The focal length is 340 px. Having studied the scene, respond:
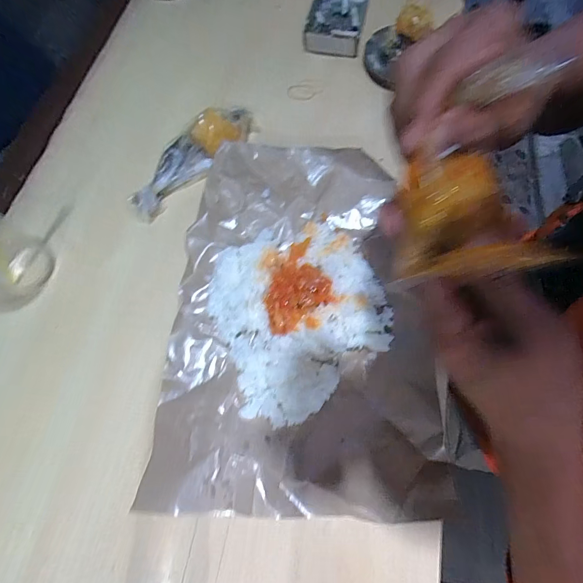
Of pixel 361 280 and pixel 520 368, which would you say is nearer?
pixel 520 368

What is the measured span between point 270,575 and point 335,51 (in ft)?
2.070

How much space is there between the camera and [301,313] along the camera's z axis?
340mm

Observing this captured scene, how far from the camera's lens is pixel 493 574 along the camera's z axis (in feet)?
1.739

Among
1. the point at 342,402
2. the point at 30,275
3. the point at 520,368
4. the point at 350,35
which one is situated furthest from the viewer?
the point at 350,35

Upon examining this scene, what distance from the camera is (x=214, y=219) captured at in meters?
0.391

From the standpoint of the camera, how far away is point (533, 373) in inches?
6.78

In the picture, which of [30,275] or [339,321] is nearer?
[339,321]

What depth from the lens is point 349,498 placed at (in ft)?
0.933

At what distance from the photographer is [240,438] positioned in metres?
0.323

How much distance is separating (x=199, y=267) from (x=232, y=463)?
0.661 feet

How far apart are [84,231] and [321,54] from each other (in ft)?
1.348

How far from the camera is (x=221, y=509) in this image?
0.295m

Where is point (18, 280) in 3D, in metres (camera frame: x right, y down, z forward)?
(-0.312, -0.014, 0.416)

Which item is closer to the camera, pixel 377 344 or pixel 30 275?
pixel 377 344

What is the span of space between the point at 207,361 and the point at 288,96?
0.370 meters

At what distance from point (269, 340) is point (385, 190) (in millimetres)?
213

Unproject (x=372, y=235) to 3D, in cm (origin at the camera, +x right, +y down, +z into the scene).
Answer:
(9.5, -6.6, 38.5)

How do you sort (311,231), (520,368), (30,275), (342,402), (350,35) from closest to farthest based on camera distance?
1. (520,368)
2. (342,402)
3. (311,231)
4. (30,275)
5. (350,35)

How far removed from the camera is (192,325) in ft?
1.225

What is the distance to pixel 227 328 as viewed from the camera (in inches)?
14.31

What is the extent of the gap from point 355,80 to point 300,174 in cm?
20.0

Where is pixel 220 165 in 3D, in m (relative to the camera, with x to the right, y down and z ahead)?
(-0.076, -0.139, 0.370)
